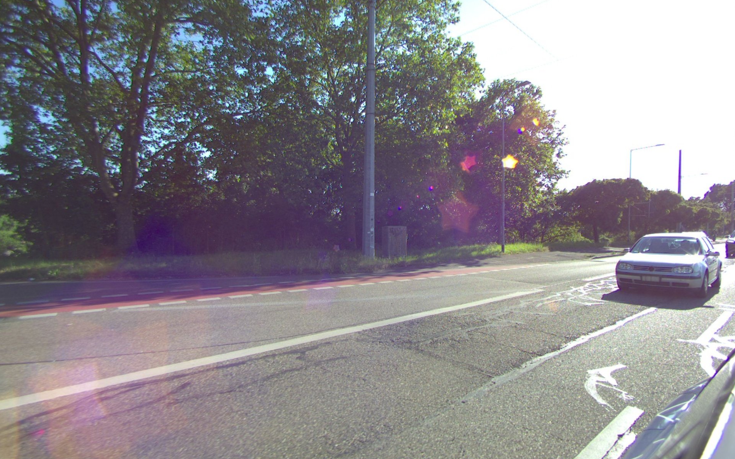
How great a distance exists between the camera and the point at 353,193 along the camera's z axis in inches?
731

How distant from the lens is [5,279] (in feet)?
37.0

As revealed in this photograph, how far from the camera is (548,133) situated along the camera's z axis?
24.6 m

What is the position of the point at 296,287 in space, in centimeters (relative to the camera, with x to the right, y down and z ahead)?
(-178, 140, 952)

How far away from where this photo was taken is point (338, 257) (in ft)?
47.6

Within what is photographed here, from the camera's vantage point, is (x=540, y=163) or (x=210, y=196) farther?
(x=540, y=163)

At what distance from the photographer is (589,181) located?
33.1 metres

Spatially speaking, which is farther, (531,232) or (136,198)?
(531,232)

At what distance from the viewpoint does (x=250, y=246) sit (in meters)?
19.2

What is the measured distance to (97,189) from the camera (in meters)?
17.4

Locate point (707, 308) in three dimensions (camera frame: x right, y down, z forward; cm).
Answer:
(623, 140, 709)

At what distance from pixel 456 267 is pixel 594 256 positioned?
1011cm

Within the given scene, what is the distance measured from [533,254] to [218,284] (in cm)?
1599

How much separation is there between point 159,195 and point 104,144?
11.0 feet

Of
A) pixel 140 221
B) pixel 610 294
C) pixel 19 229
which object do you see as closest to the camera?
pixel 610 294

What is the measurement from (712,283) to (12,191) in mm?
24308

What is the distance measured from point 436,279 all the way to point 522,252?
11660 mm

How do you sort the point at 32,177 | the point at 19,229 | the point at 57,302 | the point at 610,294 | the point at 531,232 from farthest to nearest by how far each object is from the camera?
1. the point at 531,232
2. the point at 19,229
3. the point at 32,177
4. the point at 610,294
5. the point at 57,302

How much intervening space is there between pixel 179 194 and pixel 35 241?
6046 mm

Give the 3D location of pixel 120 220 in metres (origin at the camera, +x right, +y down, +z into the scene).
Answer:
(-10.57, -0.37, 16.18)

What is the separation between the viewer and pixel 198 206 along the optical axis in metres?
19.4

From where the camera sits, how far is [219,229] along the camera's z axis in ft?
63.4

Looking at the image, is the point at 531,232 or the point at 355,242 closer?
the point at 355,242
